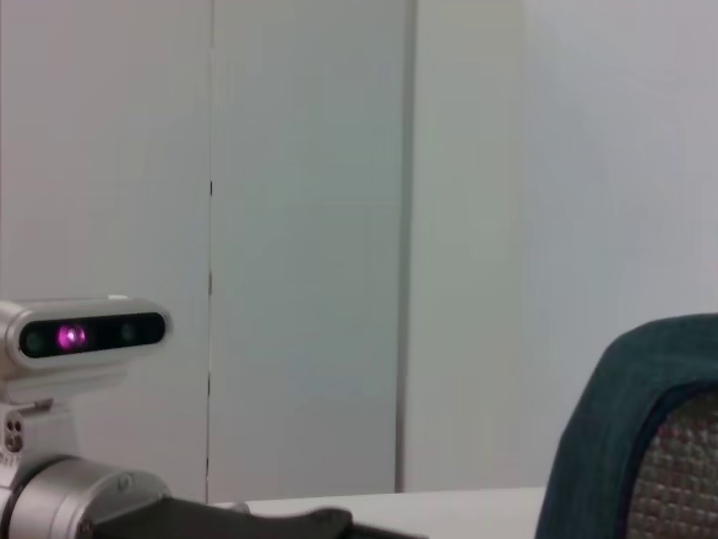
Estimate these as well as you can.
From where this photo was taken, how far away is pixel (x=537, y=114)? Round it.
around 82 centimetres
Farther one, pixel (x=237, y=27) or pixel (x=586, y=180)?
pixel (x=237, y=27)
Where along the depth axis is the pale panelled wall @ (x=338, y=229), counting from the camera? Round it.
around 114 centimetres
